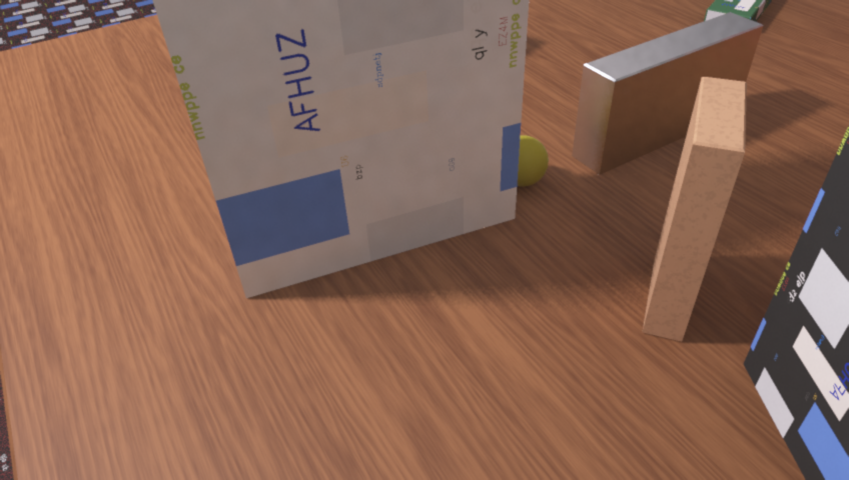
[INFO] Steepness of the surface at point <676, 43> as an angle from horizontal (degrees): 0
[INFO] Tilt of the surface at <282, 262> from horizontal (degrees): 90
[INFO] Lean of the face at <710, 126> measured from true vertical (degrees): 90
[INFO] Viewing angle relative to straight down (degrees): 49
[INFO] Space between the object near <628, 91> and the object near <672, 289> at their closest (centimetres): 7.0
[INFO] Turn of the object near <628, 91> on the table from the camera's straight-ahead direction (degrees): 60
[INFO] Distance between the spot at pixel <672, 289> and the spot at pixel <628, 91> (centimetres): 12.4
